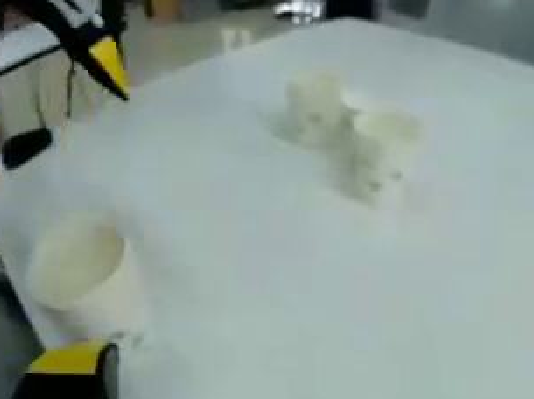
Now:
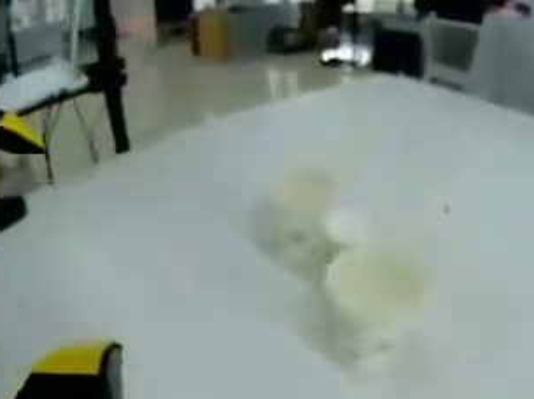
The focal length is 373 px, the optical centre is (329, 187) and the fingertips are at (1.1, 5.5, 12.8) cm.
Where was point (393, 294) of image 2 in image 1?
[402, 136]
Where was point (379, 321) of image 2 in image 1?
[392, 152]
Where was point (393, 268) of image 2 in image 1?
[401, 120]
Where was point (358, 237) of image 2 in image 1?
[369, 106]
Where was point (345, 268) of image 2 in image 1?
[366, 119]
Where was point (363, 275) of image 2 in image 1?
[380, 122]
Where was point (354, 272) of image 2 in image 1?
[373, 120]
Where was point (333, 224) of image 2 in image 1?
[348, 101]
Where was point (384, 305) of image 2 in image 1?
[396, 141]
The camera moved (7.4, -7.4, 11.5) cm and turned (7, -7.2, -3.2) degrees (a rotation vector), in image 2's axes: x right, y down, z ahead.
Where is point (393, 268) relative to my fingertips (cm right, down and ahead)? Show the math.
Same point in image 1: (401, 120)
Lens distortion: small
Without the rotation = (401, 120) rotated by (-7, 7.2, 3.2) degrees = (452, 170)
Shift in y = 170 - 268 = -98 px
Pixels from centre = 170 - 187 = -17 px
Depth = (focal length × move down - pixels from centre × move ahead) / shift = (373 × (-7.4) - (-17) × 11.5) / (-98) = (-2760.2 - (-195.5)) / (-98) = -2564.7 / (-98) = 26.2 cm
Right of the camera ≈ 4.6 cm
Down from the camera ≈ 5.8 cm
From the fingertips = (right, down, depth) - fingertips = (4.6, 5.8, 26.2) - (1.1, 5.5, 12.8) = (3.5, 0.3, 13.4) cm
Would the fingertips close on that exact spot? no
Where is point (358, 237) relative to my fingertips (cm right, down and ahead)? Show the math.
Same point in image 1: (369, 106)
Lens distortion: small
Without the rotation = (369, 106) rotated by (-7, 7.2, 3.2) degrees = (419, 155)
Shift in y = 155 - 237 = -82 px
Pixels from centre = 155 - 187 = -32 px
Depth = (focal length × move down - pixels from centre × move ahead) / shift = (373 × (-7.4) - (-32) × 11.5) / (-82) = (-2760.2 - (-368)) / (-82) = -2392.2 / (-82) = 29.2 cm
Right of the camera = (x - centre x) × depth / focal length = (358 - 329) × 29.2 / 373 = 2.3 cm
Down from the camera = (y - centre y) × depth / focal length = (237 - 187) × 29.2 / 373 = 3.9 cm
From the fingertips = (right, down, depth) - fingertips = (2.3, 3.9, 29.2) - (1.1, 5.5, 12.8) = (1.2, -1.6, 16.4) cm
Would the fingertips close on that exact spot? no
